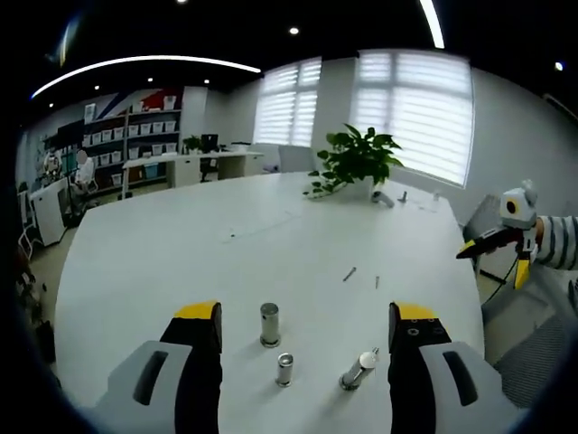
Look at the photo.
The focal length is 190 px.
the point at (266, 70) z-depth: 3.2 m
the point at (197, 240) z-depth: 0.4 m
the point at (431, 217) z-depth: 0.8 m
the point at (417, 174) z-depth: 2.0 m
